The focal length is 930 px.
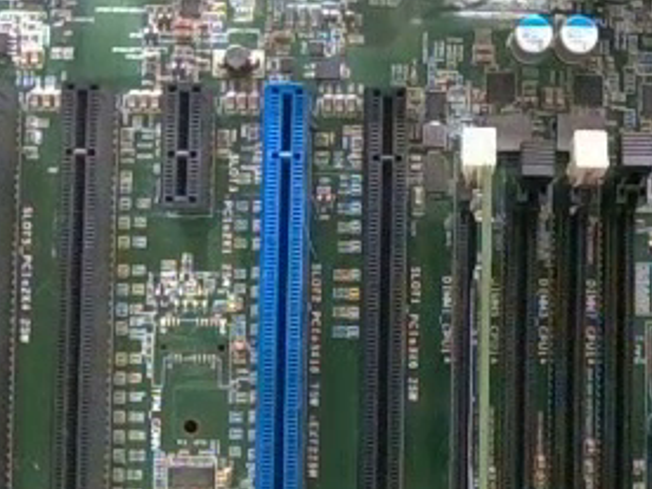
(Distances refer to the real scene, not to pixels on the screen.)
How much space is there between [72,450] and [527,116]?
0.116m

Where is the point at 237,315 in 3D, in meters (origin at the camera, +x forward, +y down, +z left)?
(0.197, 0.015, 0.018)

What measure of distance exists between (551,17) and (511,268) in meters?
0.055

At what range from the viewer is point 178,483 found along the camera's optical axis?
0.195 metres

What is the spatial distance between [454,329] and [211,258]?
0.053m

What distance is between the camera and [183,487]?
0.195m

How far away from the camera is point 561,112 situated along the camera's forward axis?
196 mm

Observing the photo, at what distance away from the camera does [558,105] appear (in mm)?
196

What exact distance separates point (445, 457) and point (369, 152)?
0.065m

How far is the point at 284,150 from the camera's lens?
0.192 m

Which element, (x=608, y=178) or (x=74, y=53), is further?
(x=74, y=53)

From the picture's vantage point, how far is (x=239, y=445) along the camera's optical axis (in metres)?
0.194

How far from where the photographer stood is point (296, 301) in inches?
7.49

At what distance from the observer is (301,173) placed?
0.193 metres

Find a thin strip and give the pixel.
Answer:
[485,414]

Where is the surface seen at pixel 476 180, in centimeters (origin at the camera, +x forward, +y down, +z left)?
(18.5, -1.3, -3.0)
